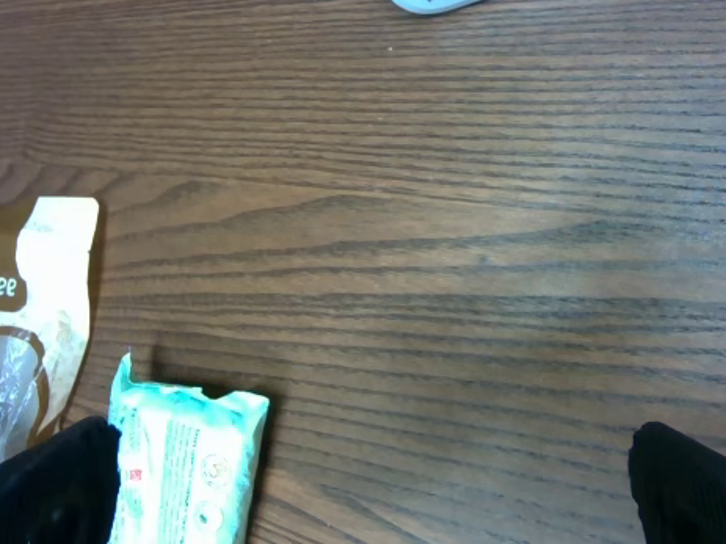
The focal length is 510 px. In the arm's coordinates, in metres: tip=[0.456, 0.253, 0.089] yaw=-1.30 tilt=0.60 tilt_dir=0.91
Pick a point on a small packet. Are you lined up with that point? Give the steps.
Small packet: pixel (188, 455)
Where the gripper would land, going straight down: (488, 366)
Gap right in the image: about -0.115 m
Gap up in the image: about -0.040 m
Image right, in the arm's axes = (cos(yaw), sin(yaw)) = (cos(-1.30), sin(-1.30)) = (0.267, -0.964)
Image up, in the arm's axes = (-sin(yaw), cos(yaw)) = (0.964, 0.267)
Move = gap right * image right + gap up * image up = -0.115 * (0.267, -0.964) + (-0.040) * (0.964, 0.267) = (-0.069, 0.100) m
New position = tip + move = (0.456, 0.253) + (-0.069, 0.100) = (0.387, 0.353) m
Distance to move = sqrt((-0.069)^2 + 0.100^2) = 0.121 m
Lined up (within 0.02 m)? 0.121 >= 0.02, so no
